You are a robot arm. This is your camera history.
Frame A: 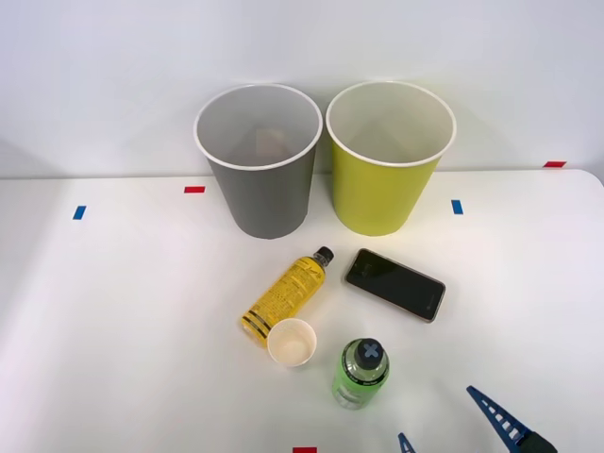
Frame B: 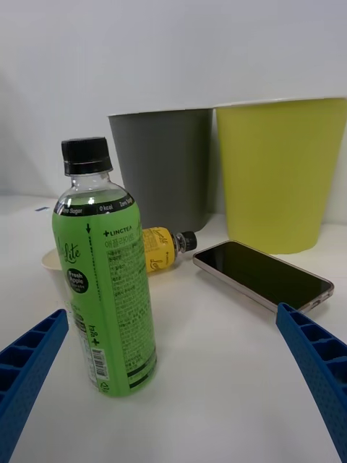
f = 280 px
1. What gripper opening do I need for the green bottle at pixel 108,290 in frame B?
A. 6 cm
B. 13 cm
A
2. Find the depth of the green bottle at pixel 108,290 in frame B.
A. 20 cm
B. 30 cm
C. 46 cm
A
